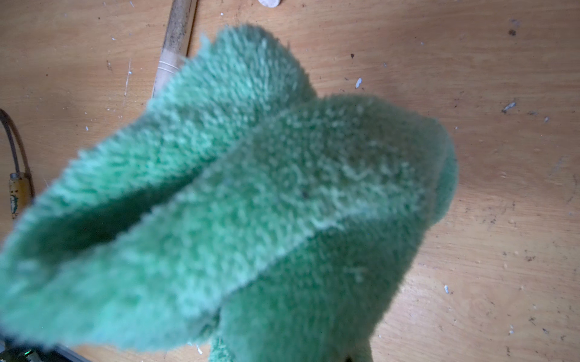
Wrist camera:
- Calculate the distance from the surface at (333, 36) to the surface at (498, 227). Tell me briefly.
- Just about 19.9 centimeters.
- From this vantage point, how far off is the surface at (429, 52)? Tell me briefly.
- The camera is 16.3 centimeters from the surface at (429, 52).
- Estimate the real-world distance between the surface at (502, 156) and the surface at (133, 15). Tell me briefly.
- I get 43.2 centimeters.
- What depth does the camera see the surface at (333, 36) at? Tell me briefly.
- Estimated at 18.6 centimeters.
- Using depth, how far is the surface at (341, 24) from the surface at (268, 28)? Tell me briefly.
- Estimated: 7.4 centimeters.
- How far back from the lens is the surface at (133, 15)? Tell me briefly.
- Around 27.1 centimeters.
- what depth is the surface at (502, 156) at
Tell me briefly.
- The camera is 15.1 centimeters from the surface at (502, 156).
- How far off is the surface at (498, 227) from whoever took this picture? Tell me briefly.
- Maybe 15.3 centimeters.
